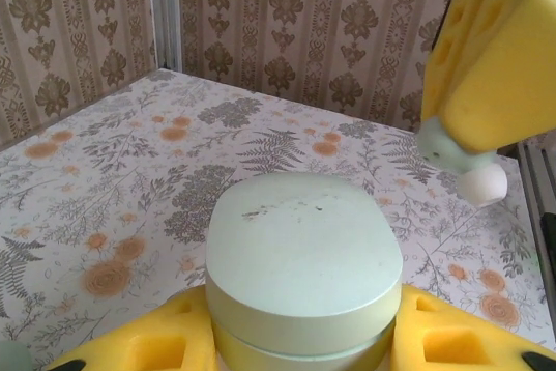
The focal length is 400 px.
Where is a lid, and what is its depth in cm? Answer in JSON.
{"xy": [303, 255], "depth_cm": 7.3}
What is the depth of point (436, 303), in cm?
7.9
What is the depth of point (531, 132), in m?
0.09
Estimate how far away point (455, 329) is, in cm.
7.0
